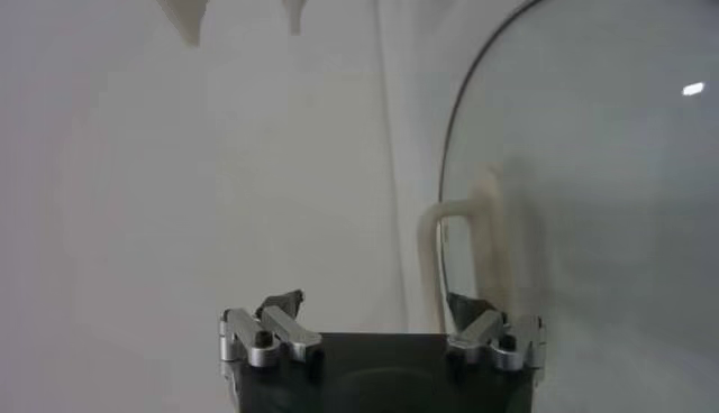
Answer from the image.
How far away does the spot at (x=311, y=54) sit from the point where this was shot, in mm? Answer: It's roughly 513mm from the lens.
dist the spot at (x=154, y=89) to the spot at (x=412, y=60), in mm? Answer: ~347mm
camera to the spot at (x=566, y=332) distance pls
[mm] Answer: Maybe 206mm.
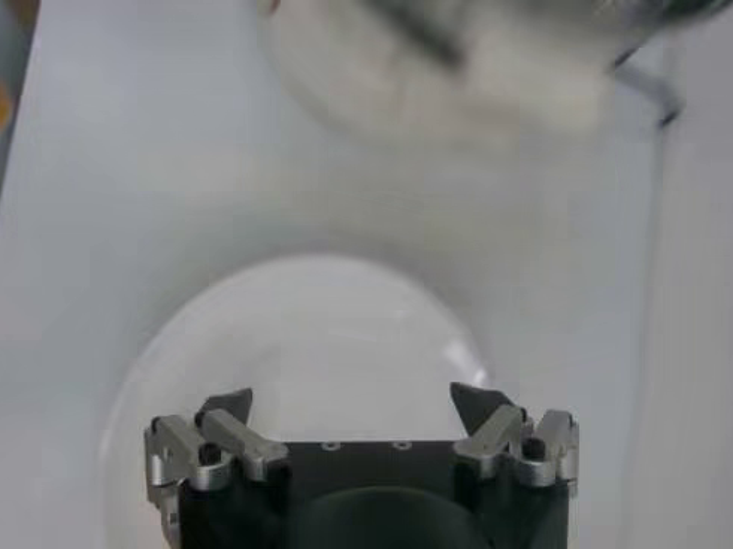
How far away does the spot at (x=264, y=234) sit from the point where this was shot, in mm? Answer: It's roughly 383mm from the lens.
dist the spot at (x=308, y=525) to the spot at (x=726, y=211), in mm? Answer: ~620mm
camera to the spot at (x=300, y=452) distance pls
[mm] Answer: Maybe 160mm.
